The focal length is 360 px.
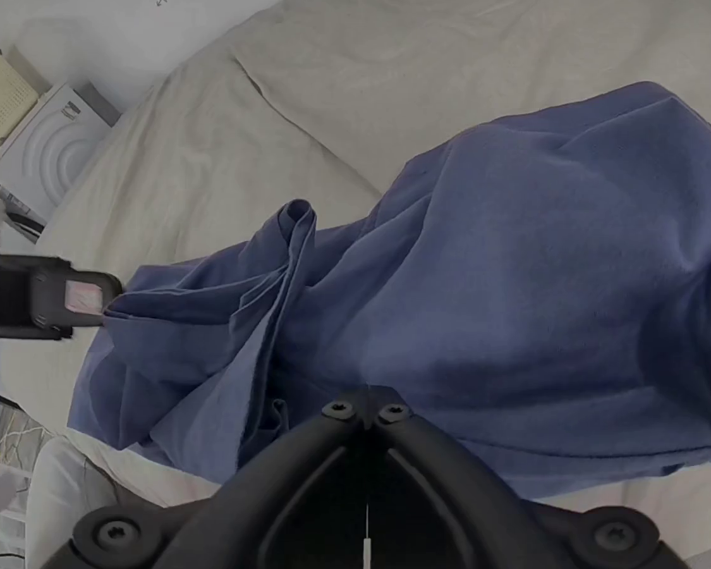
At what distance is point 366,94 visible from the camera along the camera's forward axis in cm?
27.8

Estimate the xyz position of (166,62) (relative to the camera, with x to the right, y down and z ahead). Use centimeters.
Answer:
(-78.0, -86.4, 112.9)

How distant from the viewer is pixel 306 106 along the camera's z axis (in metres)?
0.318

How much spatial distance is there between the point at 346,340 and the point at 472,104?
6.85 inches

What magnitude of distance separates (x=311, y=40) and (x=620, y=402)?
520mm

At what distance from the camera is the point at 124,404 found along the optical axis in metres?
0.164

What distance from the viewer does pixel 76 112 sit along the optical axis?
112.4 centimetres

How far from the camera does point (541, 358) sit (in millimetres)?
109

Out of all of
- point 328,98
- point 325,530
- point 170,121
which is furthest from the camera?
point 170,121

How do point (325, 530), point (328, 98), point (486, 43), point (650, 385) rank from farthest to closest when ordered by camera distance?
point (328, 98) → point (486, 43) → point (650, 385) → point (325, 530)

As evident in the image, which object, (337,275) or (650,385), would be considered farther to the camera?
(337,275)

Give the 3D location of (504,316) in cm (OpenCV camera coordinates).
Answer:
(5.0, 1.2, 11.7)

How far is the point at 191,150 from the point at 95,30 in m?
1.335

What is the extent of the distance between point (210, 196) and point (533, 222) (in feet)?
1.009

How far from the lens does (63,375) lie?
35.7 cm

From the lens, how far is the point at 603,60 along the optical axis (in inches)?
6.62

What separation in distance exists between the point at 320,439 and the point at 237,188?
0.927 ft

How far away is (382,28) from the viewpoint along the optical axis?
331 mm

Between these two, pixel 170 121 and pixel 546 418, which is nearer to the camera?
pixel 546 418

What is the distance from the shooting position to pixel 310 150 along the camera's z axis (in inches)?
11.05

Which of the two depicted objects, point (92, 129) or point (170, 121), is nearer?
point (170, 121)

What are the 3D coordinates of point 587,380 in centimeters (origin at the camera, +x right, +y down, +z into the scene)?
(7.7, 3.5, 10.3)

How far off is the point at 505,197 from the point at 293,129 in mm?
244
